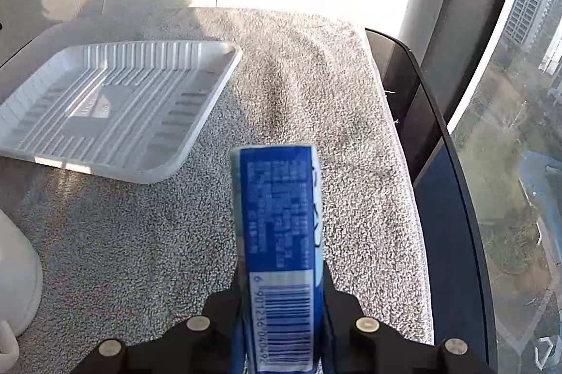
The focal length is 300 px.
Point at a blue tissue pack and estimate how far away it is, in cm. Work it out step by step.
Location: (280, 245)
Endpoints: (239, 263), (322, 263)
Size in pixels = 322 - 239 = 83 px
True size: about 2.3 cm
Distance = focal length * true size / size in pixels = 300 * 2.3 / 83 = 8.3 cm
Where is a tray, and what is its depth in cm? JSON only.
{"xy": [111, 105], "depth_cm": 25.9}
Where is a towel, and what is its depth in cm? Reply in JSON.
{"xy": [328, 91], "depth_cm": 29.1}
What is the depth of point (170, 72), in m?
0.297
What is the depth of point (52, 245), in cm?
16.5
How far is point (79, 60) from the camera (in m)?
0.300
